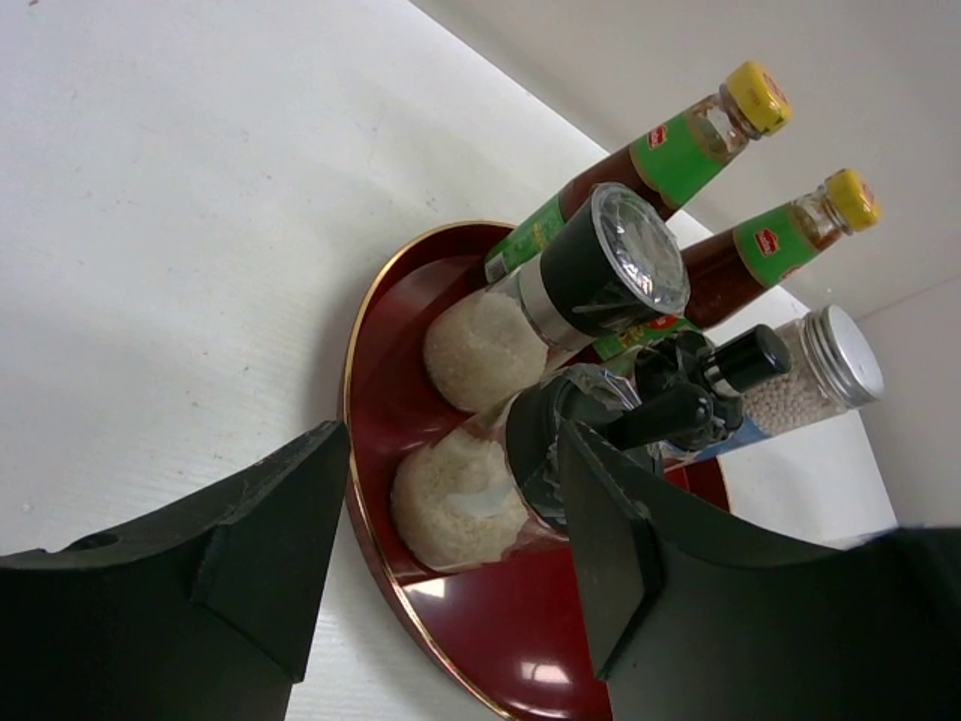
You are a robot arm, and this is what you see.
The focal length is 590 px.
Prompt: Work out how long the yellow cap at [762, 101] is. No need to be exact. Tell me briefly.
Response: 3 centimeters, roughly.

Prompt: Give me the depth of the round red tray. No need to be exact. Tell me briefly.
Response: The depth is 29 centimeters.

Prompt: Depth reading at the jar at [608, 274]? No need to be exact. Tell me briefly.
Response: Roughly 23 centimeters.

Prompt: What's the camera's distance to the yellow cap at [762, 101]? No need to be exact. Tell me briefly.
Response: Somewhere near 25 centimeters.

